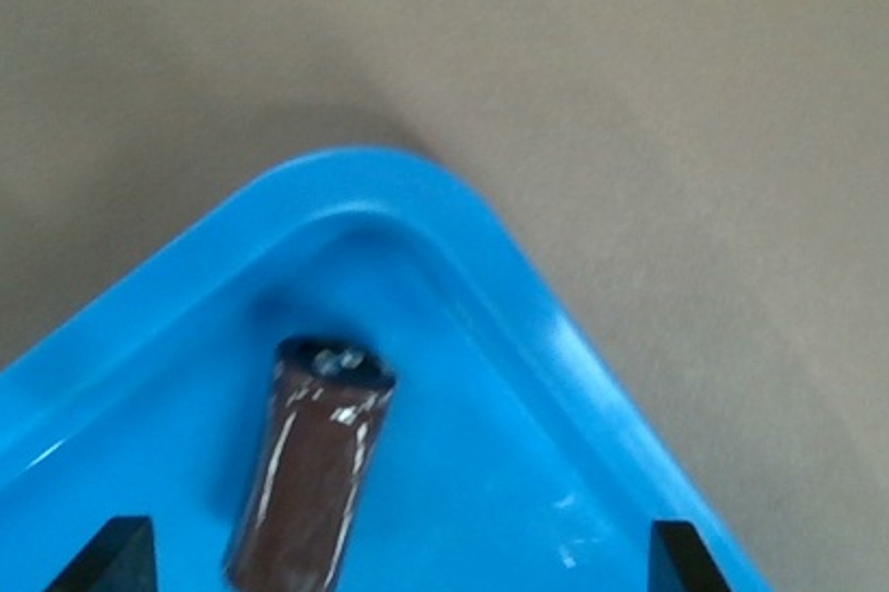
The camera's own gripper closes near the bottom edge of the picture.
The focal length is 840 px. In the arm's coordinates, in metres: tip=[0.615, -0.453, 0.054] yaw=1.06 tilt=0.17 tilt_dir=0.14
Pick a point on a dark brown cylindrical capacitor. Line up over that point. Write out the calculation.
Dark brown cylindrical capacitor: at (334, 387)
Going straight down, the gripper lands at: (392, 438)
Error right in the picture ≈ -0.012 m
Error up in the picture ≈ 0.025 m
Picture right, in the arm's axes = (cos(yaw), sin(yaw)) = (cos(1.06), sin(1.06)) = (0.489, 0.872)
Picture up, in the arm's axes = (-sin(yaw), cos(yaw)) = (-0.872, 0.489)
Move = error right × picture right + error up × picture up = -0.012 × (0.489, 0.872) + 0.025 × (-0.872, 0.489) = (-0.028, 0.002) m
New position = tip + move = (0.615, -0.453) + (-0.028, 0.002) = (0.587, -0.451) m
Length of the move = √((-0.028)² + 0.002²) = 0.028 m
Lined up before the move (within 0.02 m)? 0.028 ≥ 0.02, so no
